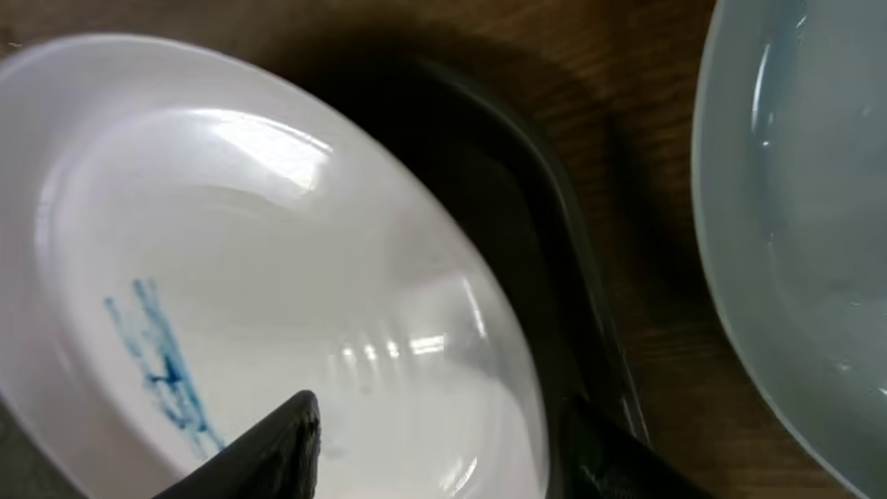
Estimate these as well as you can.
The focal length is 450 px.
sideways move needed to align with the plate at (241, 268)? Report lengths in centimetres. 5.9 cm left
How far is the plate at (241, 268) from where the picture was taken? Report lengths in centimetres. 13.4 cm
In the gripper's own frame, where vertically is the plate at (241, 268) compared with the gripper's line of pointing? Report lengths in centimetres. 1.0 cm up
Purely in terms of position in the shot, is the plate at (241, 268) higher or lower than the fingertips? higher
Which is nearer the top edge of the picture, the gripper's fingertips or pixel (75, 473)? the gripper's fingertips
